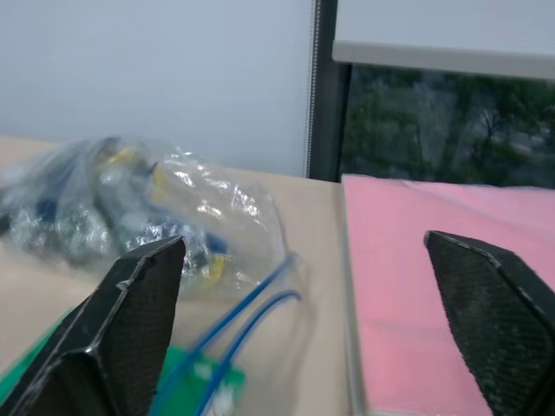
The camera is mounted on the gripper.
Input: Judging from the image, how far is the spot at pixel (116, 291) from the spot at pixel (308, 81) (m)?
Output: 0.575 m
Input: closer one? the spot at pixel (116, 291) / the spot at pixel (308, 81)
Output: the spot at pixel (116, 291)
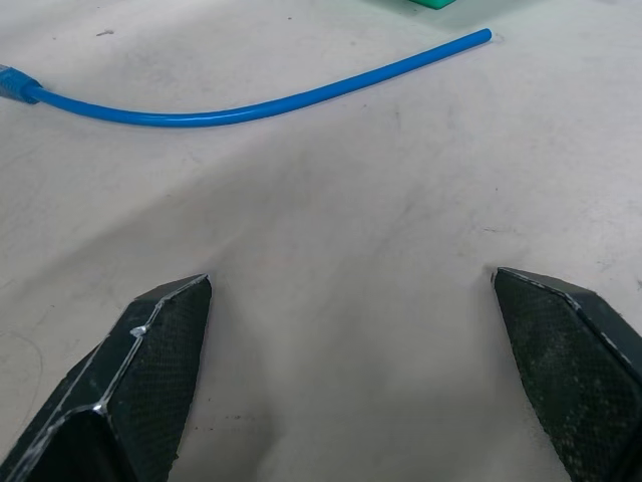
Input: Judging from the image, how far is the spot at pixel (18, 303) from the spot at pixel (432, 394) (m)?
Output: 0.107 m
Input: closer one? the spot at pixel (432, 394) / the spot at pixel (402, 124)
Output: the spot at pixel (432, 394)
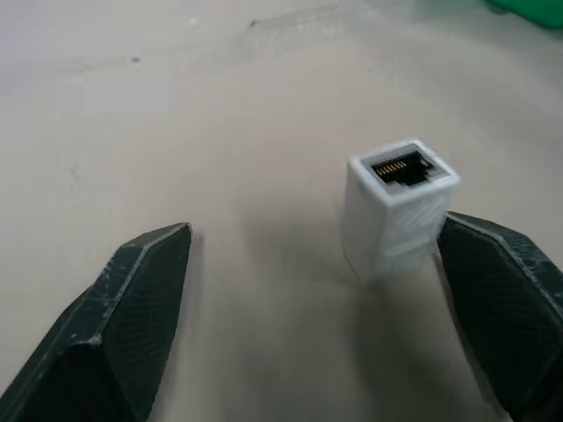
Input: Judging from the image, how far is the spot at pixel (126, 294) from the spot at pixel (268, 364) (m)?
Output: 0.041 m
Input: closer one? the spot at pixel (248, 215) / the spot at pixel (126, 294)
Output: the spot at pixel (126, 294)
